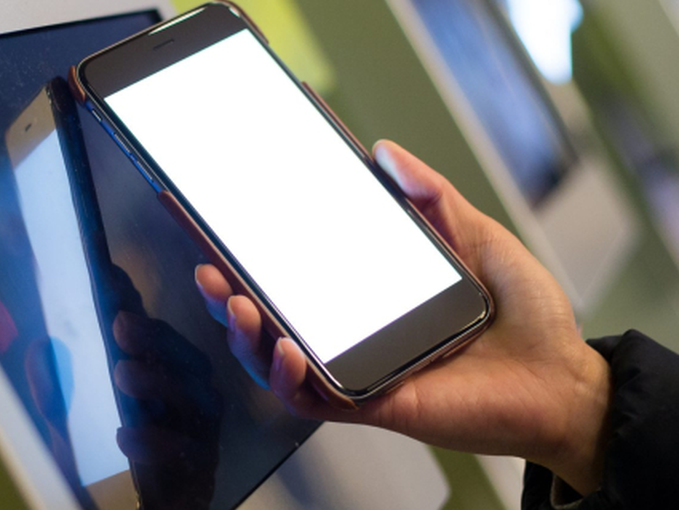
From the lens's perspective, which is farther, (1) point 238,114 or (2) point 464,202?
(2) point 464,202

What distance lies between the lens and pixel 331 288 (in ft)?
1.60

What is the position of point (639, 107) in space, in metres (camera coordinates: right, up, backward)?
(0.40, 0.20, -1.44)

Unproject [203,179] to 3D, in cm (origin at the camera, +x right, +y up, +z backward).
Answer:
(-6, 3, -47)

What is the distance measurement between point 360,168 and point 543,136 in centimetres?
50

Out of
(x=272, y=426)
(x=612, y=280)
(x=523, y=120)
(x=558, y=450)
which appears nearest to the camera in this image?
(x=272, y=426)

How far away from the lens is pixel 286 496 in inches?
18.3

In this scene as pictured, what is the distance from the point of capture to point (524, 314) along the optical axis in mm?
576

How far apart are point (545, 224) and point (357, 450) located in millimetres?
402

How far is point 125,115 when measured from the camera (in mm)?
447

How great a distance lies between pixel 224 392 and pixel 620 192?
0.98m

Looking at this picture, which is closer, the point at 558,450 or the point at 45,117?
the point at 45,117

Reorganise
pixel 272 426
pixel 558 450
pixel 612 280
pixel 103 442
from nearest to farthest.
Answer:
pixel 103 442 < pixel 272 426 < pixel 558 450 < pixel 612 280

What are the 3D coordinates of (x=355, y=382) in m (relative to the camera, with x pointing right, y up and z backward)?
(0.01, -0.05, -0.46)

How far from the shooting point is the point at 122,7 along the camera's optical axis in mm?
512

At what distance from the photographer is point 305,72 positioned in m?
1.39

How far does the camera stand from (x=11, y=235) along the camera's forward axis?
39 cm

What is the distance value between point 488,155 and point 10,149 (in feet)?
1.26

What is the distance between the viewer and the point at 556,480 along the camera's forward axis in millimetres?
598

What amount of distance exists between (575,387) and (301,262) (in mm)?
186

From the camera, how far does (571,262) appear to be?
904 mm

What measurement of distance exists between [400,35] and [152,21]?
0.23 m

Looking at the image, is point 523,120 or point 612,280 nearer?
point 523,120
